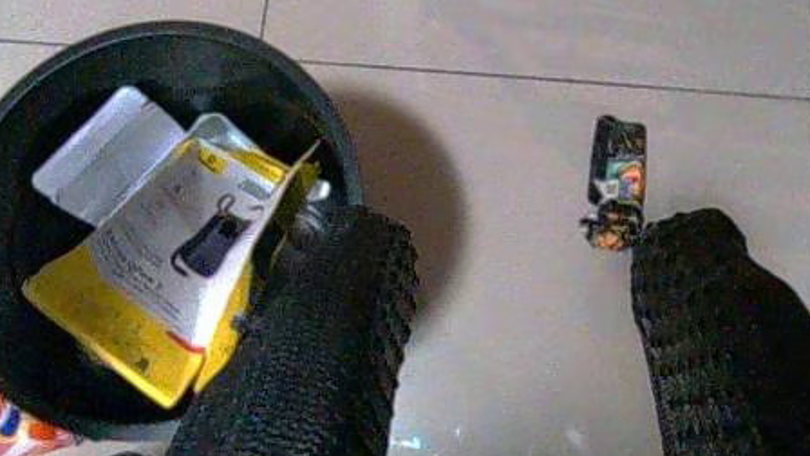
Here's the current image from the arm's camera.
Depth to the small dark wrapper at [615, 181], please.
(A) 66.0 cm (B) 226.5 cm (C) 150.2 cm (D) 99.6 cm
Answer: (A)
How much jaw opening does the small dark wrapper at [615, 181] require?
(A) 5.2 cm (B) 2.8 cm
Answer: (A)
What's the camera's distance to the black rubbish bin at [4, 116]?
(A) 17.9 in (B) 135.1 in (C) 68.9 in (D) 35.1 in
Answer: (A)
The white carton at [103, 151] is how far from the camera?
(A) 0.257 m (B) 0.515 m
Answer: (B)
